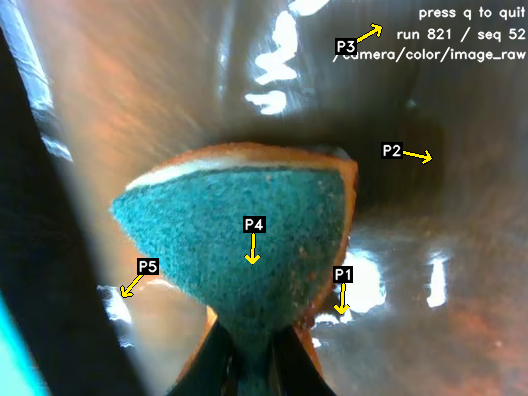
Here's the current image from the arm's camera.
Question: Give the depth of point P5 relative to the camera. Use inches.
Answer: 5.6

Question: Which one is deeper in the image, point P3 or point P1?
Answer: point P1

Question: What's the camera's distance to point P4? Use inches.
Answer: 2.8

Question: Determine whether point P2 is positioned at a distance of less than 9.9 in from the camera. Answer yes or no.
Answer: yes

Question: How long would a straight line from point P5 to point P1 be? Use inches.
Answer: 3.4

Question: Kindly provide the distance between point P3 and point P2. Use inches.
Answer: 1.5

